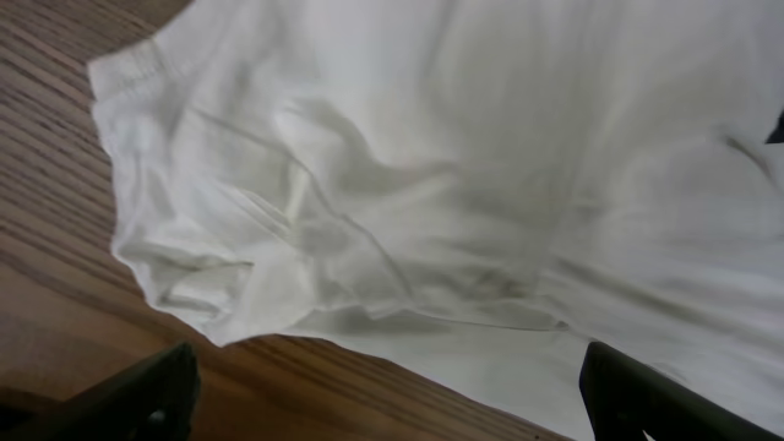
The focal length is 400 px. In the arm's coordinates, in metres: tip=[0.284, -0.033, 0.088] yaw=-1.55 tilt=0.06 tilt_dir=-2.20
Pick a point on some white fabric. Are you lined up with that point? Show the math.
White fabric: at (450, 184)
Spot straight below the gripper: (380, 191)
Gap right in the picture ≈ 0.032 m
Gap up in the picture ≈ 0.003 m
Picture right, in the arm's axes = (cos(yaw), sin(yaw)) = (cos(-1.55), sin(-1.55)) = (0.021, -1.000)
Picture up, in the arm's axes = (-sin(yaw), cos(yaw)) = (1.000, 0.021)
Move = gap right × picture right + gap up × picture up = 0.032 × (0.021, -1.000) + 0.003 × (1.000, 0.021) = (0.004, -0.032) m
New position = tip + move = (0.284, -0.033) + (0.004, -0.032) = (0.288, -0.065) m
Length of the move = √(0.004² + (-0.032)²) = 0.032 m
Lined up (within 0.02 m)? 0.032 ≥ 0.02, so no
